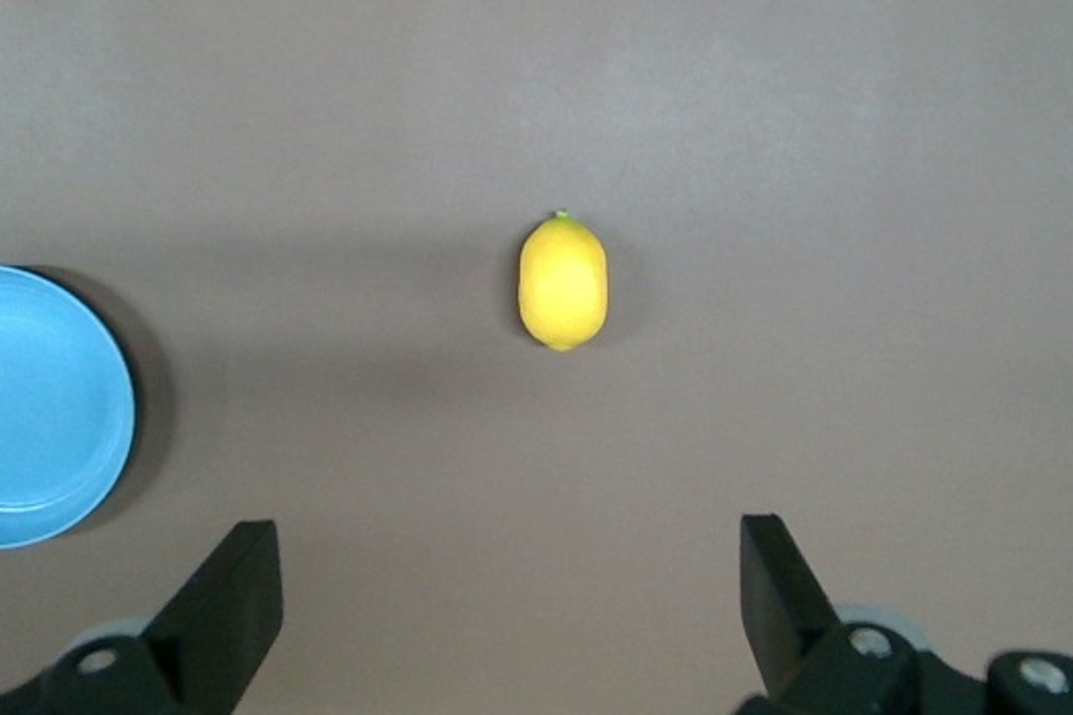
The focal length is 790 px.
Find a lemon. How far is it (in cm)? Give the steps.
Pixel: (561, 264)
Edges: (562, 211), (562, 349)
Size in the image = 349 - 211 = 138 px
Real size ~ 9.1 cm
Depth = focal length * real size / size in the image = 790 * 9.1 / 138 = 52.1 cm
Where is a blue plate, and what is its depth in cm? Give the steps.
Pixel: (21, 381)
Edges: (23, 272), (23, 543)
Size in the image = 543 - 272 = 271 px
Real size ~ 18.9 cm
Depth = focal length * real size / size in the image = 790 * 18.9 / 271 = 55.1 cm
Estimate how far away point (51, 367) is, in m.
0.541
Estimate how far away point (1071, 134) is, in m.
0.554
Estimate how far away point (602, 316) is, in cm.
51.1
